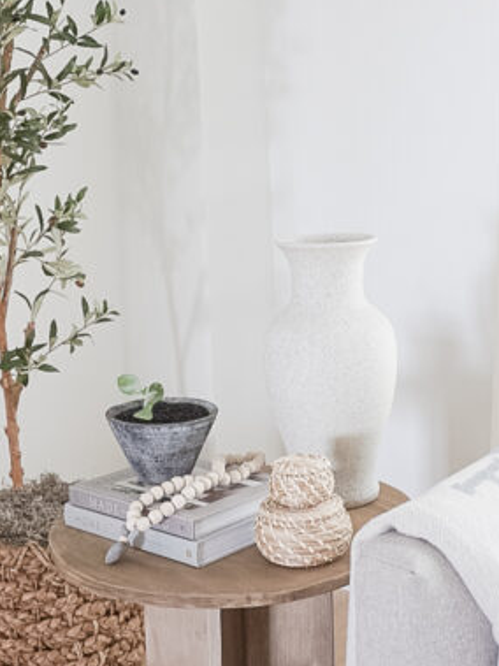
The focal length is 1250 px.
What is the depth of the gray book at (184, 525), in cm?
183.0
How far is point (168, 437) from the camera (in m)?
1.892
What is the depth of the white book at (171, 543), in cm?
175.7
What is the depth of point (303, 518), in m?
1.697
